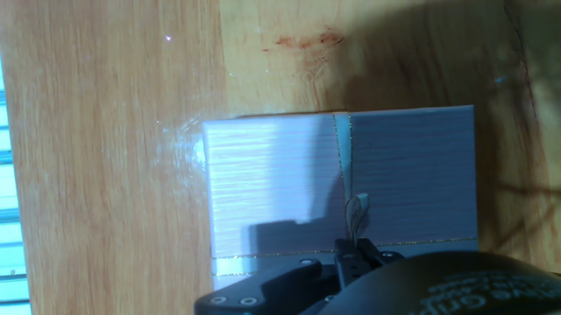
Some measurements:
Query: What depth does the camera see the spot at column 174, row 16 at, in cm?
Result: The estimated depth of the spot at column 174, row 16 from the camera is 29.9 cm.
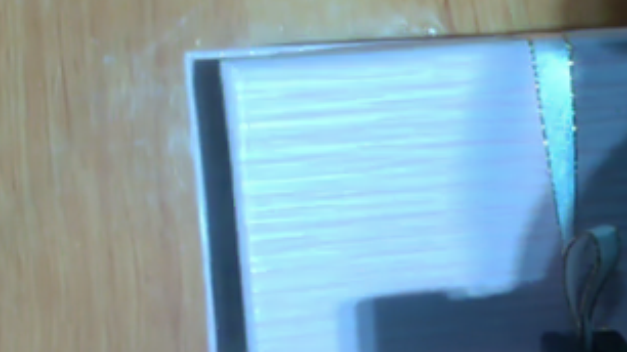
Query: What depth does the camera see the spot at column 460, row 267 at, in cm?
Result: The estimated depth of the spot at column 460, row 267 from the camera is 18.1 cm.
